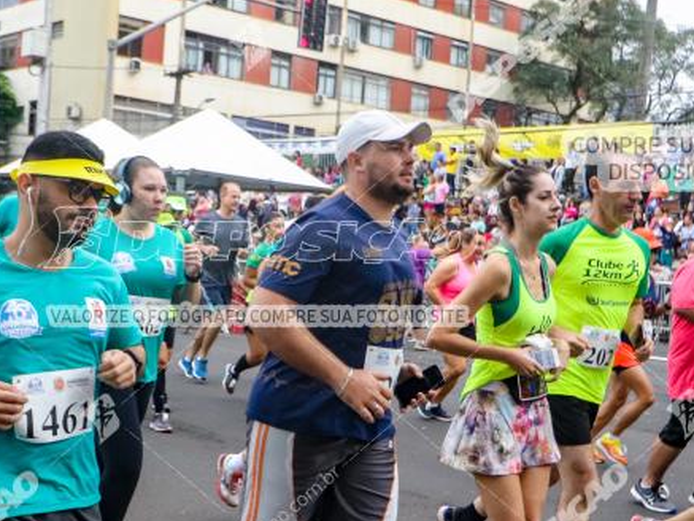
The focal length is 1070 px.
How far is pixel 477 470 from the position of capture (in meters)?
4.23

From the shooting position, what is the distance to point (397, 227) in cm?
365

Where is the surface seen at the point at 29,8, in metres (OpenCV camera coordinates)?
(-12.49, -9.90, 41.51)

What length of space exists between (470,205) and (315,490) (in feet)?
52.4

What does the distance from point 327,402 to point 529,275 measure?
1.43 metres

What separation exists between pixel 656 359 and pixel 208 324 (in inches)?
277

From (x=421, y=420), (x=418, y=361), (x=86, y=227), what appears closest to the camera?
(x=86, y=227)

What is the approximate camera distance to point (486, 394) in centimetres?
437

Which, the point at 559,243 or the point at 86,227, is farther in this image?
the point at 559,243

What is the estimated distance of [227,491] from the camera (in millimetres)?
5296

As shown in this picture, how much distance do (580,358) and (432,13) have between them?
4661 cm

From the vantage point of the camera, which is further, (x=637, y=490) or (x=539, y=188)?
(x=637, y=490)

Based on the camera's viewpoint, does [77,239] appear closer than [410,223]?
Yes

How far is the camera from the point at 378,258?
11.3ft

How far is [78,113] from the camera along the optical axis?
3740 centimetres

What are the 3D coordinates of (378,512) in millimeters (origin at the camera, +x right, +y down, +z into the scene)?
(101, 803, 3385)

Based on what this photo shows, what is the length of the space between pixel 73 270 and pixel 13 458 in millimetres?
534

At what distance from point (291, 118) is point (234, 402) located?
34.4 metres

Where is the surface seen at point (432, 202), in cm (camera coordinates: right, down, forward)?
(170, -115, 2171)

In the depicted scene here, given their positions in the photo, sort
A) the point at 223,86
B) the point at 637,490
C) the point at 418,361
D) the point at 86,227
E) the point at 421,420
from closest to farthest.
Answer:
1. the point at 86,227
2. the point at 637,490
3. the point at 421,420
4. the point at 418,361
5. the point at 223,86

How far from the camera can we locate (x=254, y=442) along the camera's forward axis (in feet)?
11.5

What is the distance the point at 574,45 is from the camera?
42477 mm

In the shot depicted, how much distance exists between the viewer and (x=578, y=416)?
484 centimetres
